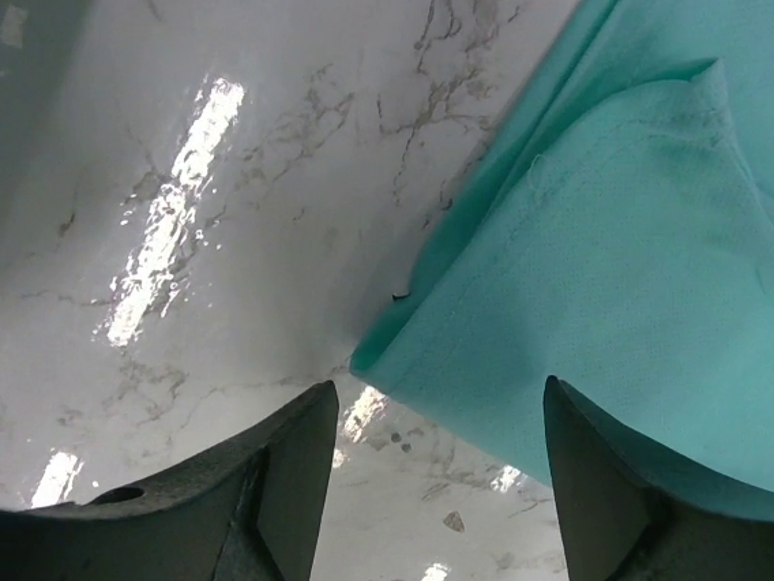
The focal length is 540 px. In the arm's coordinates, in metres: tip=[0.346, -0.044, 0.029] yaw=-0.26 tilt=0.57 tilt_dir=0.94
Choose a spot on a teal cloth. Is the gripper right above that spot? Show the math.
Teal cloth: at (656, 242)
Where the gripper would land: (428, 376)
Error right in the picture ≈ 0.072 m
Error up in the picture ≈ 0.037 m
Picture right, in the arm's axes = (cos(yaw), sin(yaw)) = (cos(-0.26), sin(-0.26)) = (0.966, -0.257)
Picture up, in the arm's axes = (-sin(yaw), cos(yaw)) = (0.257, 0.966)
Move = error right × picture right + error up × picture up = 0.072 × (0.966, -0.257) + 0.037 × (0.257, 0.966) = (0.079, 0.017) m
Target = tip + move = (0.346, -0.044) + (0.079, 0.017) = (0.425, -0.027) m
Distance to move = √(0.079² + 0.017²) = 0.081 m
Lined up (within 0.02 m)? 0.081 ≥ 0.02, so no
